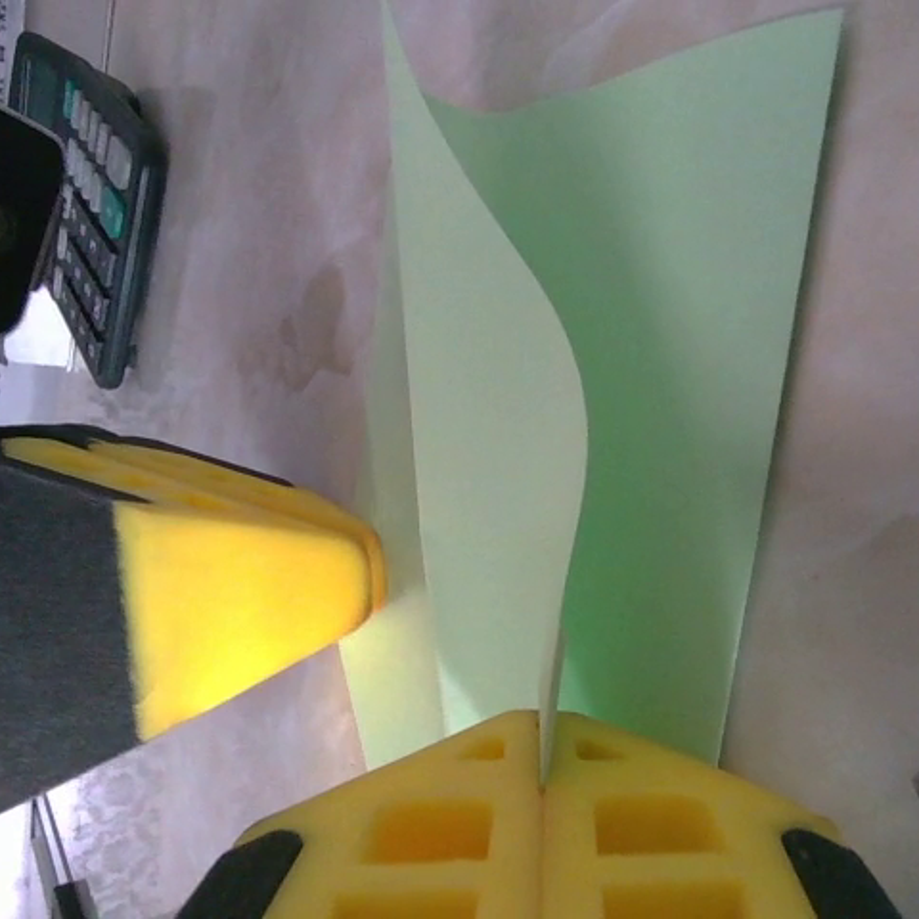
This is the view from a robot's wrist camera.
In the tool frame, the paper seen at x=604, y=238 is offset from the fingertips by 0.009 m to the right, 0.057 m up and 0.032 m forward.
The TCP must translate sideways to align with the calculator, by 0.192 m to the left.
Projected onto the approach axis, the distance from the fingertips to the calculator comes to 0.267 m.
